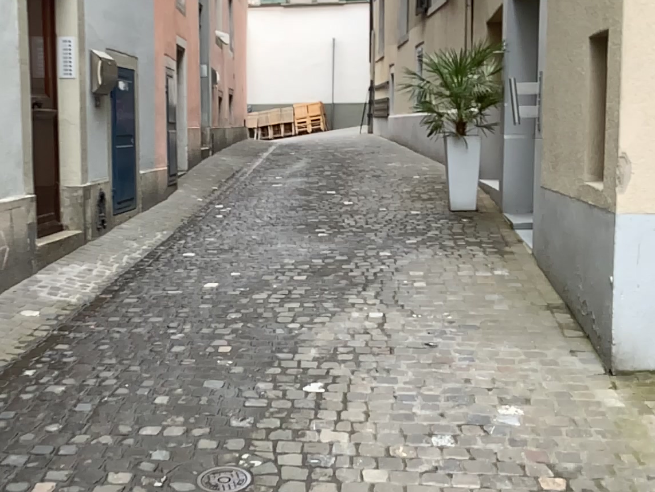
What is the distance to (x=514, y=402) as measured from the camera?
3825 mm

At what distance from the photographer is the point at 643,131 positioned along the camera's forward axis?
13.5 feet

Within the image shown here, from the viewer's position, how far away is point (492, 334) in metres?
4.71

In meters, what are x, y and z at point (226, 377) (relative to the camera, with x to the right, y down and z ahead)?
(-0.46, 0.59, 4.11)

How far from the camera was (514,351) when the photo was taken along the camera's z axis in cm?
446

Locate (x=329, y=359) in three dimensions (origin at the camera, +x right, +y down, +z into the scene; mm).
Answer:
(6, 537, 4338)

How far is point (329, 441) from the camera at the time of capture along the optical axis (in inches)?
135

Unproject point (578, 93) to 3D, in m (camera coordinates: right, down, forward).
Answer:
(1.27, -0.78, 4.75)

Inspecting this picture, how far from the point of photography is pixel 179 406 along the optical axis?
3.76 meters

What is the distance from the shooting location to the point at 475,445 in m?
3.42

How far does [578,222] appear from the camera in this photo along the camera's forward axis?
4662 mm

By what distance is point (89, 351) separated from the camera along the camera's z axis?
4.49m
